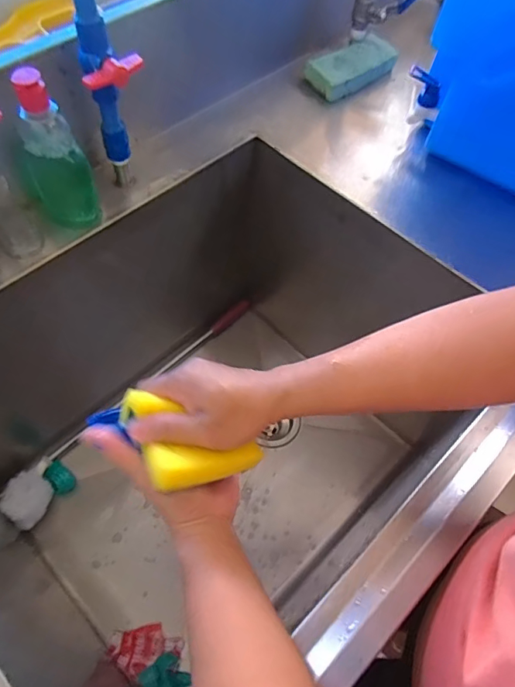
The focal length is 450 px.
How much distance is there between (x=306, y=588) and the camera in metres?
0.723

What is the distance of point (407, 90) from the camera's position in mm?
777

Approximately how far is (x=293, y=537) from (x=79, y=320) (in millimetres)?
577

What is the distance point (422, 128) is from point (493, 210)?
167 millimetres

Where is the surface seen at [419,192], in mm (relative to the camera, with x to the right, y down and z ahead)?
(220, -201, 664)

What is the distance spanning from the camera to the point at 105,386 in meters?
0.932

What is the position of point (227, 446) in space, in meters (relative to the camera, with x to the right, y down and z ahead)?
(-0.025, 0.085, 0.355)

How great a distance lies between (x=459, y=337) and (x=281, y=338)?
62.7 centimetres

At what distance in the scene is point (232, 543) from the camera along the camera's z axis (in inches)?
13.78

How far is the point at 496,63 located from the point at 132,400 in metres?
0.540

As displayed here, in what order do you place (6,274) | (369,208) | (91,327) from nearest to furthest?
1. (6,274)
2. (369,208)
3. (91,327)

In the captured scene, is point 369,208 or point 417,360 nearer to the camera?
point 417,360

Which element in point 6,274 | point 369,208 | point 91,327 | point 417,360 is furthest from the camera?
point 91,327

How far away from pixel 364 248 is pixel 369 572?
43.8 centimetres

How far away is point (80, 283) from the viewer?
873 mm

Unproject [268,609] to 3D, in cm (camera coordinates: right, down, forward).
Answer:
(0.8, 19.7, 31.5)

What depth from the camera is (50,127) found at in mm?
474

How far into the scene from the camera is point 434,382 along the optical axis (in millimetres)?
339

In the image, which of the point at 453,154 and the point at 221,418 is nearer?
the point at 221,418

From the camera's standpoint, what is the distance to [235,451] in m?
0.359

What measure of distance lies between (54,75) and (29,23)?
2.21 inches

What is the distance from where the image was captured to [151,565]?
67.7cm

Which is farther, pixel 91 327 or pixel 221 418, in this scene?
pixel 91 327
